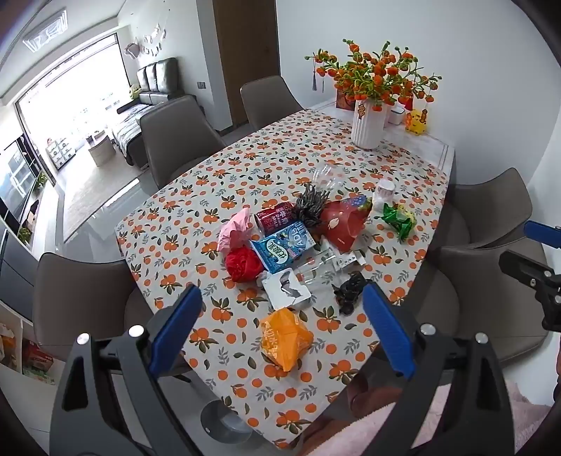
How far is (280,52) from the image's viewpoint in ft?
3.731

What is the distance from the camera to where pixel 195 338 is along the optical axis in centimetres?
37.8

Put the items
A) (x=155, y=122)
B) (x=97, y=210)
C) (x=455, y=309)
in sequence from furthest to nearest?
(x=97, y=210)
(x=155, y=122)
(x=455, y=309)

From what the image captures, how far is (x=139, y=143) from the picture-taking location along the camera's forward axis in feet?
6.114

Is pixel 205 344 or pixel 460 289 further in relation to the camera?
pixel 460 289

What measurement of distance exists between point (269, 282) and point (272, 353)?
148mm

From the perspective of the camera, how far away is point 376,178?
2.132 ft

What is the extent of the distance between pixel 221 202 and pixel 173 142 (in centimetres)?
80.0

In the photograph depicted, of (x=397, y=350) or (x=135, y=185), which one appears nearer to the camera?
(x=397, y=350)

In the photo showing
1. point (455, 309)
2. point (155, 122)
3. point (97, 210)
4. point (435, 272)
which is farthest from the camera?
point (97, 210)

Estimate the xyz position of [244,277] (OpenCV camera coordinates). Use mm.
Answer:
(-72, 96, 405)

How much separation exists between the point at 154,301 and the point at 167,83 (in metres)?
2.969

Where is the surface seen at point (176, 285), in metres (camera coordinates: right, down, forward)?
(-0.250, 0.136, 0.456)

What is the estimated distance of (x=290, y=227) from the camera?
1.520ft

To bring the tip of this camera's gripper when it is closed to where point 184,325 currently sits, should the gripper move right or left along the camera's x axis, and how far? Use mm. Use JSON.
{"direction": "left", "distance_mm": 49}

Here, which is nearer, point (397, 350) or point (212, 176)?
point (397, 350)

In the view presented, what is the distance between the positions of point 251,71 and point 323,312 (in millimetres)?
2765

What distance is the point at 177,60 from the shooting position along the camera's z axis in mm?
1906

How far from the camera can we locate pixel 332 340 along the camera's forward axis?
36.8 cm

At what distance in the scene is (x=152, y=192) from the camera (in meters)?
1.928

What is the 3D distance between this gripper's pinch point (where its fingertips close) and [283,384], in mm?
316

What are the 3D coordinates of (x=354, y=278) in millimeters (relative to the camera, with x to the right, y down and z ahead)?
(137, 95, 384)

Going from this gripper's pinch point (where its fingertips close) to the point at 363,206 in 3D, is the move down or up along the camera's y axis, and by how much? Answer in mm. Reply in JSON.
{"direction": "up", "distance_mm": 80}

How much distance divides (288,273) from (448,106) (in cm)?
110.0

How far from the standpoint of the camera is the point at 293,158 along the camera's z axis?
28.76 inches

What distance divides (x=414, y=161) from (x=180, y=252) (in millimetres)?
875

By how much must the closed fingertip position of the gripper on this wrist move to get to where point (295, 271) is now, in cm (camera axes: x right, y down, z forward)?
(2.9, 6.1, 33.5)
